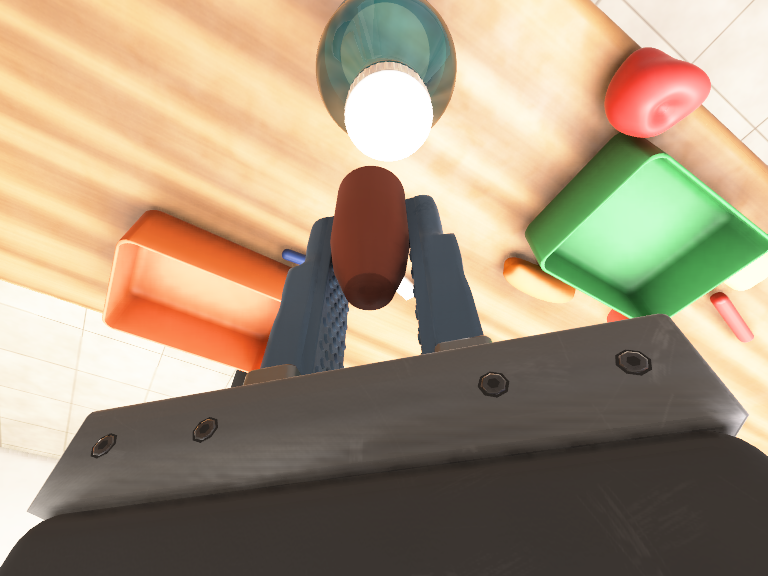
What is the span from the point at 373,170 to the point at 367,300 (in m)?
0.057

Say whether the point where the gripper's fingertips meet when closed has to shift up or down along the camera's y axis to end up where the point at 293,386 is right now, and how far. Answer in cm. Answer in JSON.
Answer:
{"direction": "down", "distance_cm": 4.1}

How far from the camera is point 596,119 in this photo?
31.3 cm

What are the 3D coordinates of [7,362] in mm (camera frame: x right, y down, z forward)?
(-1618, 320, 1689)

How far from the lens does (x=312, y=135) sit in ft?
1.046

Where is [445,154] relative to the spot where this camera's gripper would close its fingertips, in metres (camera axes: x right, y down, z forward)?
(0.054, -0.089, 0.177)

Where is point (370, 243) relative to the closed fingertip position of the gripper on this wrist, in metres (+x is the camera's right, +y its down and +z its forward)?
(-0.001, 0.011, -0.042)

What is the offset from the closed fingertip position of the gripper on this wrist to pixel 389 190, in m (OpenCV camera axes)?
(0.004, -0.010, -0.020)

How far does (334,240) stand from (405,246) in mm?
22

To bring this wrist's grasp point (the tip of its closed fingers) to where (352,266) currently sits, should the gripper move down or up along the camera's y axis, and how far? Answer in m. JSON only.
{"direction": "down", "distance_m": 0.017}

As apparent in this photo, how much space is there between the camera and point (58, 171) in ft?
1.105

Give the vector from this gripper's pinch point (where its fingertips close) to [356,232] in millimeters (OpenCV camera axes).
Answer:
(-5, 7, -39)

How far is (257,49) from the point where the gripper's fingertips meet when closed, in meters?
0.213

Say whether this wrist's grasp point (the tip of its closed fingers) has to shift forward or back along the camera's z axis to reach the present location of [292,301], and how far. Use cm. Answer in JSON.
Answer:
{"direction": "back", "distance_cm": 4.0}

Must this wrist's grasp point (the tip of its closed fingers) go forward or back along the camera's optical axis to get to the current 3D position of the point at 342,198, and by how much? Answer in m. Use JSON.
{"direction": "back", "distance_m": 0.019}

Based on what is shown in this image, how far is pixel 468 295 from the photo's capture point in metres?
0.097

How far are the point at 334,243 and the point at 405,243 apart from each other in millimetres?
22

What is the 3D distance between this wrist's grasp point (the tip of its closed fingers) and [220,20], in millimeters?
225

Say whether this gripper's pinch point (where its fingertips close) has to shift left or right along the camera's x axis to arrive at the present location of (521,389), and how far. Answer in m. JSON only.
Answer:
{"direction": "right", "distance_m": 0.024}

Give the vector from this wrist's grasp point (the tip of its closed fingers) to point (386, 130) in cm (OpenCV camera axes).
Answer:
(0.4, -4.9, 2.7)
